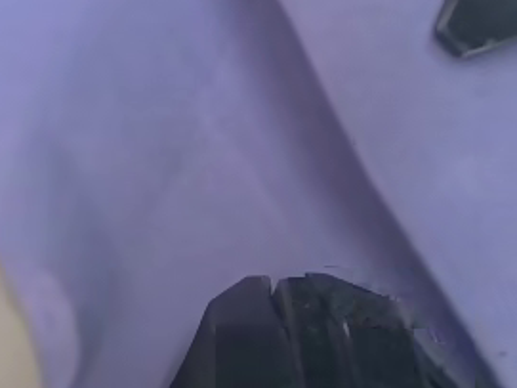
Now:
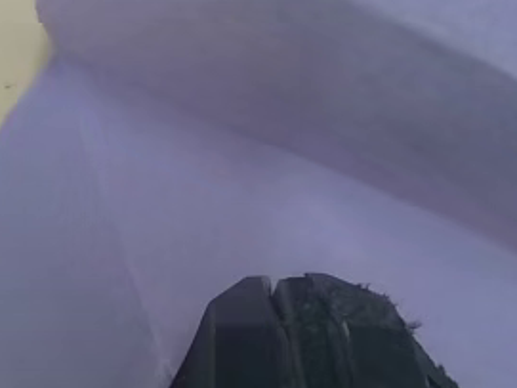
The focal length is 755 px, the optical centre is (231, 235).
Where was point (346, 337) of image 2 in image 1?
on the gripper
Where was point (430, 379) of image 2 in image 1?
on the gripper
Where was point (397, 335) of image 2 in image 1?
on the gripper
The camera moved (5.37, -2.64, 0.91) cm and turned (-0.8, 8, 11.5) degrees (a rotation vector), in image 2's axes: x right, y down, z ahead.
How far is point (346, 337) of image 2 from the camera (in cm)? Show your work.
Match in image 1: it moves with the camera, so can't triangulate
Estimated depth ≈ 7.2 cm
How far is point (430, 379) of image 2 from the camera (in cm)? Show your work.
Match in image 1: it moves with the camera, so can't triangulate
Estimated depth ≈ 6.9 cm
